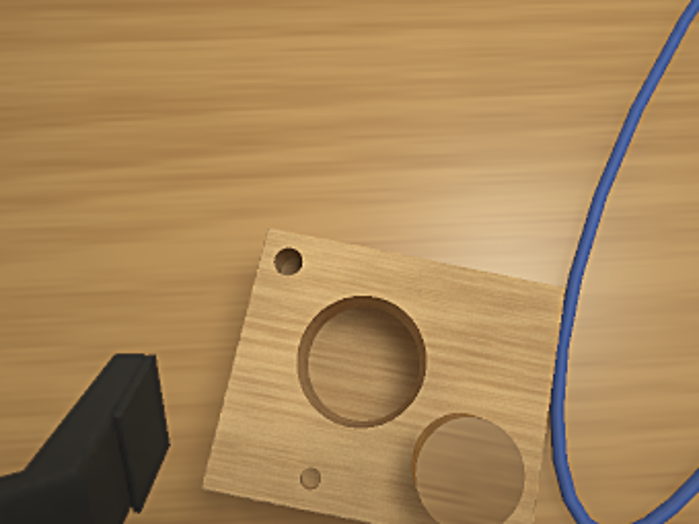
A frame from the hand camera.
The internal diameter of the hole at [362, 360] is 2in.
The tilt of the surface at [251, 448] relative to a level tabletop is 0°.
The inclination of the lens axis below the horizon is 80°.
